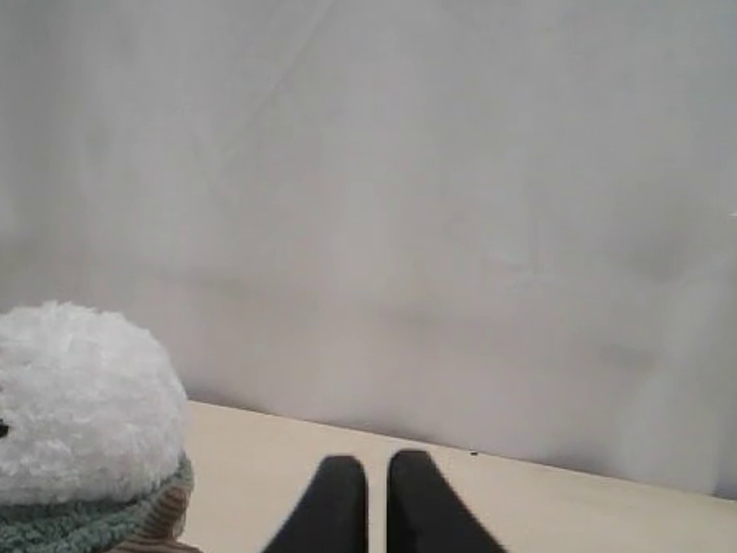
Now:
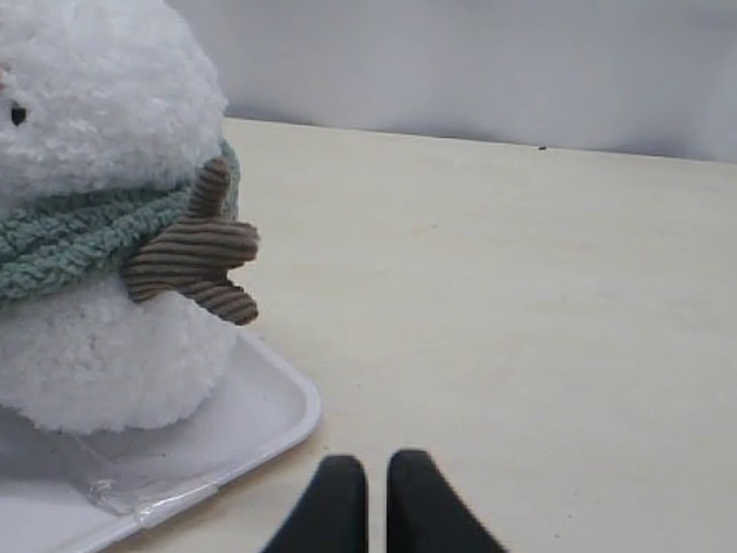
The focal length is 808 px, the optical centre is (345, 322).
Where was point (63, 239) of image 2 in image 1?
[17, 548]
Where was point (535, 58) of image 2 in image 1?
[469, 373]
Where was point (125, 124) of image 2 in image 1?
[97, 445]
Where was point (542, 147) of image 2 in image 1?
[474, 452]
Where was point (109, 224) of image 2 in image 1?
[64, 536]
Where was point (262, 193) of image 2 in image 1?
[208, 479]
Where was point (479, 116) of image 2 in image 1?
[418, 418]
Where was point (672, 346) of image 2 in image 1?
out of view
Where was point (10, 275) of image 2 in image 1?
out of view
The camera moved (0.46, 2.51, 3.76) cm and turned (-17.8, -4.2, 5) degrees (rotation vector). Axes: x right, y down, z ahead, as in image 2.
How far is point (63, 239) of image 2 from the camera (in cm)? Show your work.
In image 1: (17, 548)
Lens distortion: small
Corrected for the turn = (17, 548) rotated by (17.8, 4.2, -5) degrees = (105, 312)
Disparity in y = 312 - 239 = 73 px
Pixels from centre = 312 - 322 = -10 px
Depth = (focal length * move down - pixels from centre * move ahead) / disparity = (808 * 2.51 - (-10) * 3.76) / 73 = (2028.08 - (-37.6)) / 73 = 2065.68 / 73 = 28.3 cm
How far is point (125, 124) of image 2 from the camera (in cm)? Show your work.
In image 1: (97, 445)
Lens distortion: small
Corrected for the turn = (97, 445) rotated by (17.8, 4.2, -5) degrees = (162, 210)
Disparity in y = 210 - 124 = 86 px
Pixels from centre = 210 - 322 = -112 px
Depth = (focal length * move down - pixels from centre * move ahead) / disparity = (808 * 2.51 - (-112) * 3.76) / 86 = (2028.08 - (-421.12)) / 86 = 2449.2 / 86 = 28.5 cm
